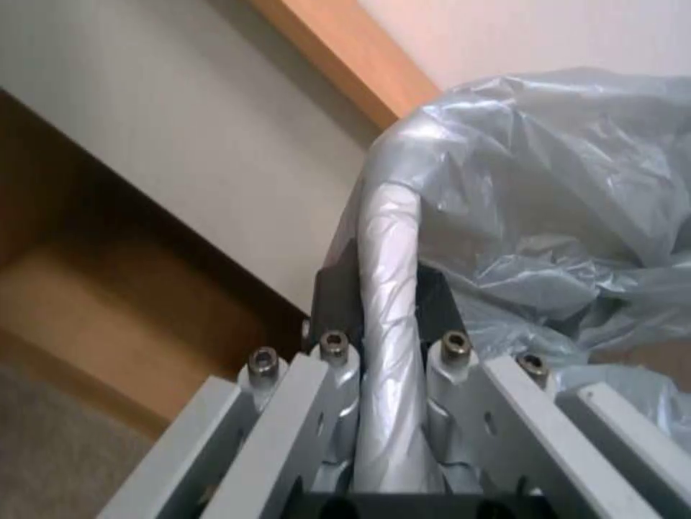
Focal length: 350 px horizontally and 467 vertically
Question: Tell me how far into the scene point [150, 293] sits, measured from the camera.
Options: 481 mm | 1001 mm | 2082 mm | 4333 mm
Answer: 481 mm

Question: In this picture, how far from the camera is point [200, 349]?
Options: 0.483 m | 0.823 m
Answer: 0.483 m

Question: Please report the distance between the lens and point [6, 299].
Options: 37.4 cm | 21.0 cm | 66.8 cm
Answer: 37.4 cm

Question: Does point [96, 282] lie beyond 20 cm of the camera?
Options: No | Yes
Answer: Yes

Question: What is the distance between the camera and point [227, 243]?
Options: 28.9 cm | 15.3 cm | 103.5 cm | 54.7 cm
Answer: 28.9 cm

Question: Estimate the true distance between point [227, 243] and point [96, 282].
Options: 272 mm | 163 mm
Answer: 272 mm

